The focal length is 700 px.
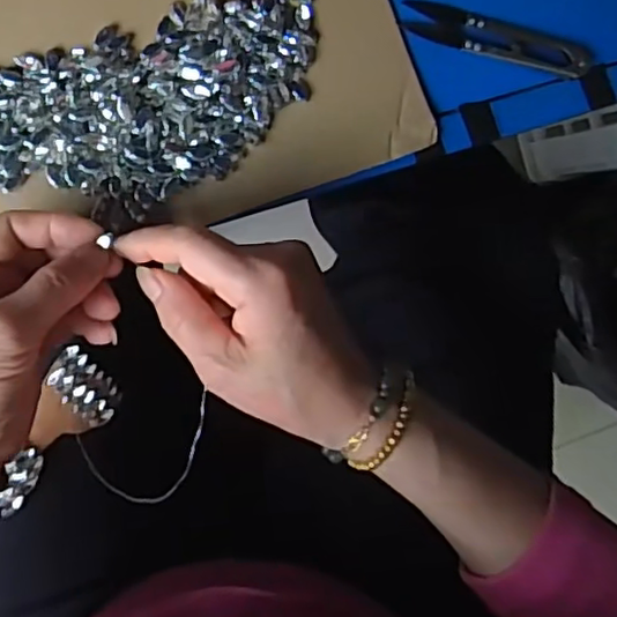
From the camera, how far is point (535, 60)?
37.0cm

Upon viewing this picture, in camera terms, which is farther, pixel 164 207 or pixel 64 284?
pixel 164 207

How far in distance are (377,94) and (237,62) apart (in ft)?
0.256

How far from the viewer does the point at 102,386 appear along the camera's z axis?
0.408 meters

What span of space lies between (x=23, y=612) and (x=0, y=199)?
0.234 meters

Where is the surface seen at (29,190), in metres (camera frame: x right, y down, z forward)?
(-0.138, -0.059, 0.332)

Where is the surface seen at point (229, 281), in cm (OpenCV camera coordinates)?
(-3.3, -1.3, 29.0)

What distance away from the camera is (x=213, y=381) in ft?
1.004

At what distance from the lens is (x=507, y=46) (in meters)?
0.367

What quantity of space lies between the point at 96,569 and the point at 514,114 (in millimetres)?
343

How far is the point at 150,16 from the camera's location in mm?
334

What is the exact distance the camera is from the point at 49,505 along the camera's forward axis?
41.3 centimetres

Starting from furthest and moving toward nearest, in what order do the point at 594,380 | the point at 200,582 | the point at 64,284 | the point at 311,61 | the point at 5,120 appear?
1. the point at 594,380
2. the point at 200,582
3. the point at 311,61
4. the point at 5,120
5. the point at 64,284

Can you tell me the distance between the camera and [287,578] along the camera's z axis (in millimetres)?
435

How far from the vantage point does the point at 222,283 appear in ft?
0.955

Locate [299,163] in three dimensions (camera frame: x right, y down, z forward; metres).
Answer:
(-0.005, -0.077, 0.360)

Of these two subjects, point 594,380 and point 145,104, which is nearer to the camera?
point 145,104

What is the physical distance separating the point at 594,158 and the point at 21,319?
2.388 ft

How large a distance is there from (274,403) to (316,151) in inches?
5.23

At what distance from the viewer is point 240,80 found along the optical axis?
1.103 ft

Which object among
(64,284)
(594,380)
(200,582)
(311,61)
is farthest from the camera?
(594,380)

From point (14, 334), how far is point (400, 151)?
0.690 feet

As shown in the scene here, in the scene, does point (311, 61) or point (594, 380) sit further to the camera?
point (594, 380)
